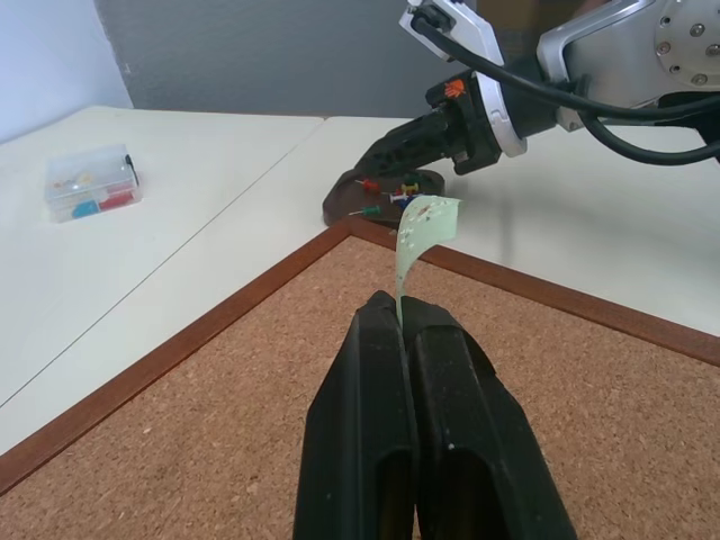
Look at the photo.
the spot at (231, 350) camera distance	0.22 m
distance from the spot at (57, 179) to the spot at (118, 43)	0.46 m
the spot at (118, 43) depth estimate	0.74 m
distance camera to the spot at (538, 227)	0.31 m
distance camera to the green note @ (426, 231)	0.11 m
